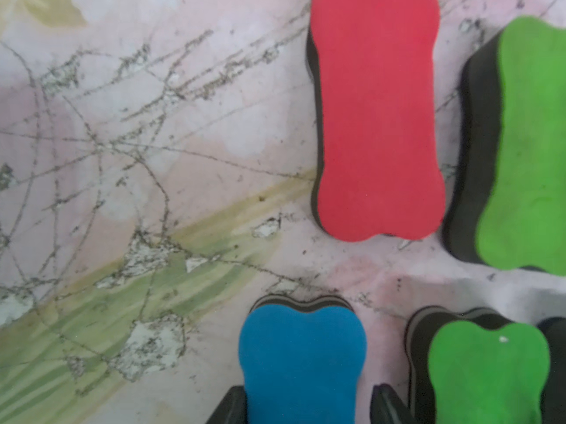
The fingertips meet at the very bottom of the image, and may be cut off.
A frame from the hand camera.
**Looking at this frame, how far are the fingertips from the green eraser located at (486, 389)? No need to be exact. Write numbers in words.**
Five centimetres

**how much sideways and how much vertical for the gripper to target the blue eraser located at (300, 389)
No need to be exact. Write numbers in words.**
Left zero centimetres; up one centimetre

